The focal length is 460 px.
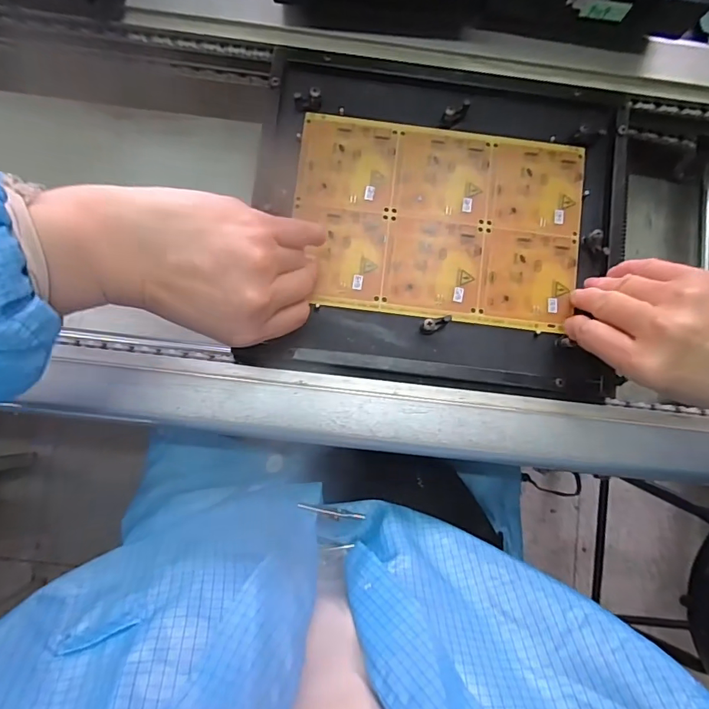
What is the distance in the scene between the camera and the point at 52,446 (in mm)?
1016

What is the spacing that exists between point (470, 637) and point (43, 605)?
0.224 m

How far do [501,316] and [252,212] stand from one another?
19.1 cm

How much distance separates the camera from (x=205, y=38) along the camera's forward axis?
35.0 cm

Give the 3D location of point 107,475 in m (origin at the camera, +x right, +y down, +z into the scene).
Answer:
(-0.557, 0.273, 1.026)

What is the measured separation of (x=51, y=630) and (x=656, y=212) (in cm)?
58.0

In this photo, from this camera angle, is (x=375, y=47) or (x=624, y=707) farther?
(x=375, y=47)

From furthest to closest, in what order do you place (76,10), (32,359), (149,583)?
(76,10), (149,583), (32,359)

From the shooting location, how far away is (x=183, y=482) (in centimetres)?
49.0

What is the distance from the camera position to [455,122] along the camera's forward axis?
0.346 meters

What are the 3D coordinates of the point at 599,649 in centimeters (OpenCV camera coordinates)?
(12.3, 14.8, 22.9)

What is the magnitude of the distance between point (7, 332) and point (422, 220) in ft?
0.855

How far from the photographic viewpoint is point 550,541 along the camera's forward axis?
1063 mm

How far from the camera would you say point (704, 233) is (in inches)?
16.67

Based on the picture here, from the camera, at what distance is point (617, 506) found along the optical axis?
1071 millimetres

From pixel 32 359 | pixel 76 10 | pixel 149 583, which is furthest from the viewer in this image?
pixel 76 10

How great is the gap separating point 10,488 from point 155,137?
907 mm

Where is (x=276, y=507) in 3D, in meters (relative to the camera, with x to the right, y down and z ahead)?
(-0.055, 0.107, 0.319)

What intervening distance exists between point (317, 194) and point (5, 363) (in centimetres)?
22.1

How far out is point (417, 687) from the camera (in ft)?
0.702

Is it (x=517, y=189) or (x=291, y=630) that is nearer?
(x=291, y=630)

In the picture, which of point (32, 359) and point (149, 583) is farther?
point (149, 583)

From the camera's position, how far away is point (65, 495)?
1006 millimetres
